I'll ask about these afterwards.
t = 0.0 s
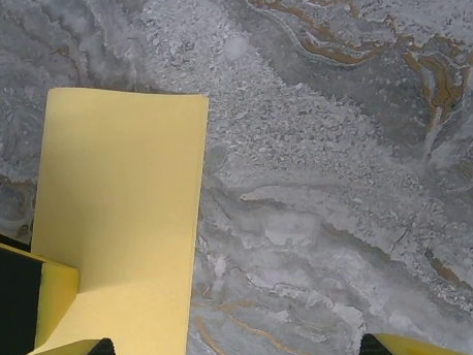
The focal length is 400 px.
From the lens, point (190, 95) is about 8.1 in away.
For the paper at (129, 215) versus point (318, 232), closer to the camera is point (318, 232).
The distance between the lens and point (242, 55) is 7.9 in.
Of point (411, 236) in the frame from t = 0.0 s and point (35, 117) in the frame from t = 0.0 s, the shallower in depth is point (411, 236) in the frame from t = 0.0 s.
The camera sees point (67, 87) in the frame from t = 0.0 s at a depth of 9.4 in.
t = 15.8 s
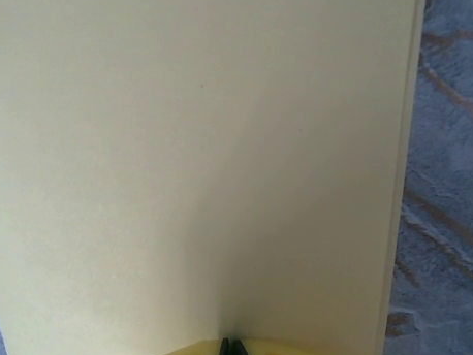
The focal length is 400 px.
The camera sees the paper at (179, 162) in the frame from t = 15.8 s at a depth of 3.1 in.
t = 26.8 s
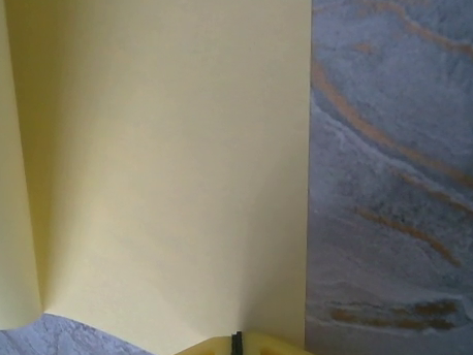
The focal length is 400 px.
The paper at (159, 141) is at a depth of 3.6 in.
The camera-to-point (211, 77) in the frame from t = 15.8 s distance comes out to 2.8 in.
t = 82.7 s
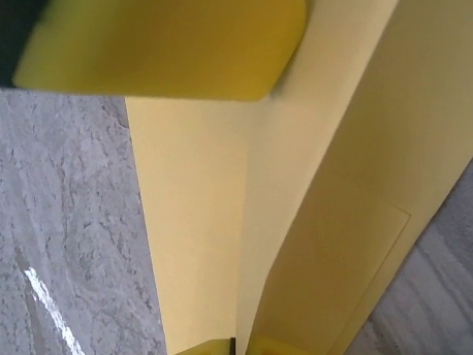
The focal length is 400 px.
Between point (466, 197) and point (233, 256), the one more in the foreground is point (466, 197).
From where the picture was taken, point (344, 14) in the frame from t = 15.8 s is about 2.5 in away.
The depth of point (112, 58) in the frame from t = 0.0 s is 9.1 in.
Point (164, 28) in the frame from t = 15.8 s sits 2.8 in from the camera.
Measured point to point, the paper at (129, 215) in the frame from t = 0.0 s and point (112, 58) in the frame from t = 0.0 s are 3.6 in apart.
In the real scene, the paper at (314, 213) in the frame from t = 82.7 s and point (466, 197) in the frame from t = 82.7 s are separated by 1.2 in, point to point.
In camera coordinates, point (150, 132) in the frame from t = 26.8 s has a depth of 3.7 in.
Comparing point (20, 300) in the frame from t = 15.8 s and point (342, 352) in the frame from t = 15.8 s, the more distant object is point (20, 300) in the frame from t = 15.8 s.
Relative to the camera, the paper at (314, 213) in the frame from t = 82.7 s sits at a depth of 3.7 in.
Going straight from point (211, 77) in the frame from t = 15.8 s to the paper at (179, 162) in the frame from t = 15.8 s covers 0.7 in.
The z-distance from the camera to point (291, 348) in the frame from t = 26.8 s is 3.1 in.
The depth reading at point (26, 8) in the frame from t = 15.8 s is 3.1 in.
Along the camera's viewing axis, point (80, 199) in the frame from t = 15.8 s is 3.5 in out.
